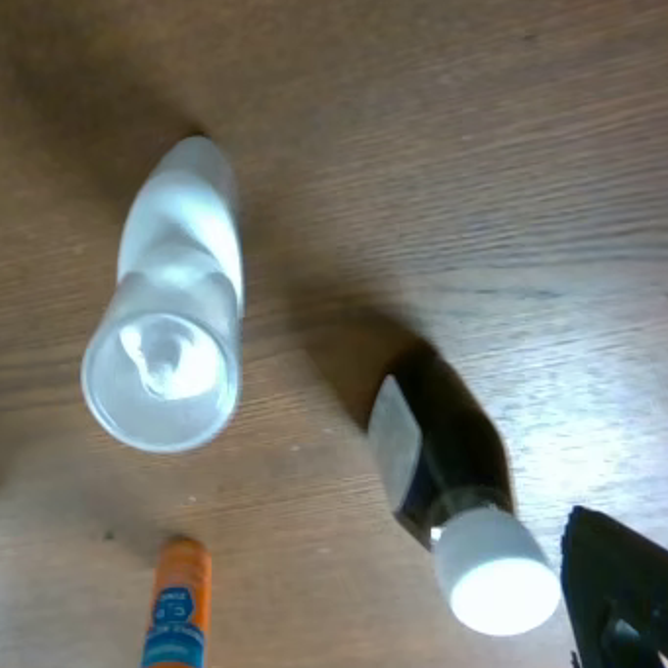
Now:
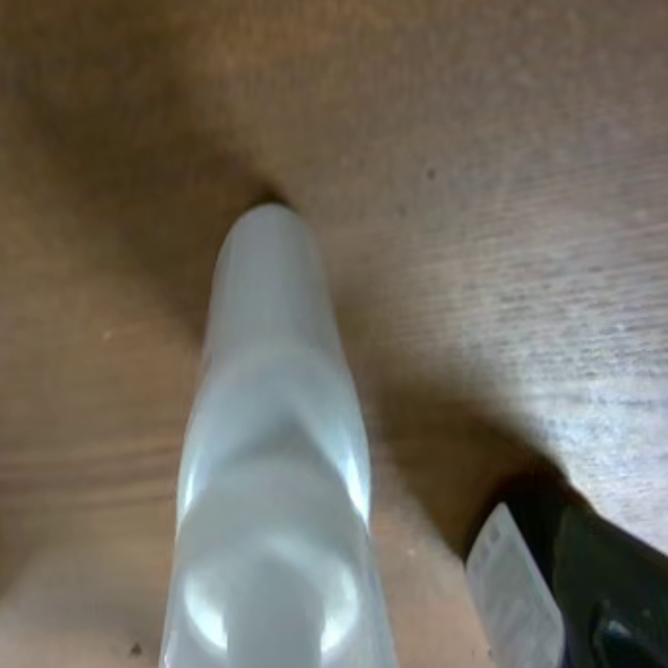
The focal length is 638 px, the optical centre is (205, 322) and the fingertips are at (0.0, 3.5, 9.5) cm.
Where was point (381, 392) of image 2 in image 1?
[288, 290]
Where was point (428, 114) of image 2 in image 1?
[305, 68]
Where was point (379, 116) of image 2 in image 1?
[270, 70]
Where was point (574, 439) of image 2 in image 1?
[445, 324]
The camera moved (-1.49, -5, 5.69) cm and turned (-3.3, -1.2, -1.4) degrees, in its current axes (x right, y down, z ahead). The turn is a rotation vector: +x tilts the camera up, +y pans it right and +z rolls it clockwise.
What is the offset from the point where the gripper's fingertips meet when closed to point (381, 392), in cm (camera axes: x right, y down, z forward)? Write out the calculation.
Match in image 1: (288, 290)
Lens distortion: small
With the camera's turn undone = (288, 290) rotated by (3.3, 1.2, 1.4) degrees = (303, 255)
Disparity in y = 255 - 392 = -137 px
Pixels from centre = 255 - 322 = -67 px
Depth = (focal length · move down - pixels from centre · move ahead) / disparity = (638 · (-5) - (-67) · 5.69) / (-137) = (-3190 - (-381.23)) / (-137) = -2808.77 / (-137) = 20.5 cm
Right of the camera = (x - centre x) · depth / focal length = (381 - 205) · 20.5 / 638 = 5.7 cm
Down from the camera = (y - centre y) · depth / focal length = (392 - 322) · 20.5 / 638 = 2.2 cm
From the fingertips = (right, down, depth) - fingertips = (5.7, 2.2, 20.5) - (0.0, 3.5, 9.5) = (5.7, -1.3, 11.0) cm
Between the fingers? no
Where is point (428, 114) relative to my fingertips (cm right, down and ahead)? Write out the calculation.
Match in image 1: (305, 68)
Lens distortion: small
With the camera's turn undone = (305, 68) rotated by (3.3, 1.2, 1.4) degrees = (328, 26)
Disparity in x = 328 - 428 = -100 px
Pixels from centre = 328 - 205 = 123 px
Depth = (focal length · move right - pixels from centre · move ahead) / disparity = (638 · (-1.49) - 123 · 5.69) / (-100) = (-950.62 - 699.87) / (-100) = -1650.49 / (-100) = 16.5 cm
Right of the camera = (x - centre x) · depth / focal length = (428 - 205) · 16.5 / 638 = 5.8 cm
Down from the camera = (y - centre y) · depth / focal length = (114 - 322) · 16.5 / 638 = -5.4 cm
From the fingertips = (right, down, depth) - fingertips = (5.8, -5.4, 16.5) - (0.0, 3.5, 9.5) = (5.8, -8.9, 7.0) cm
Between the fingers? no
